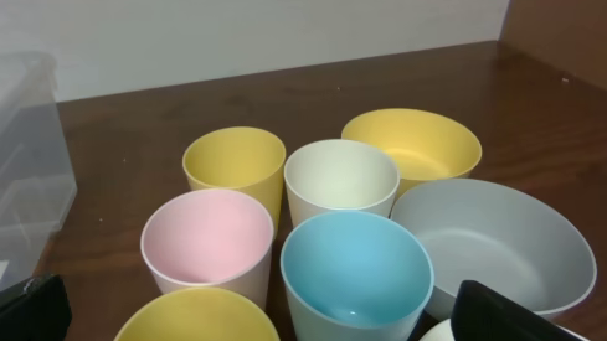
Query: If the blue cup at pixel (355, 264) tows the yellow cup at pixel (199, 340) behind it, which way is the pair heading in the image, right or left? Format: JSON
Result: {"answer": "right"}
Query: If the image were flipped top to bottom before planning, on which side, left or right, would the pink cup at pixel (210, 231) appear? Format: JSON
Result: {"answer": "left"}
